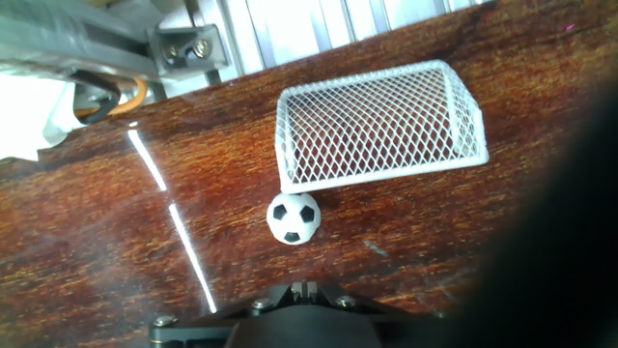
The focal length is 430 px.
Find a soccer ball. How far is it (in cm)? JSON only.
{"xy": [293, 214], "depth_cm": 26.8}
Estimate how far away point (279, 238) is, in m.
0.276
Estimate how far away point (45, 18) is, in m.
0.168
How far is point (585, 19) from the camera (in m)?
0.277
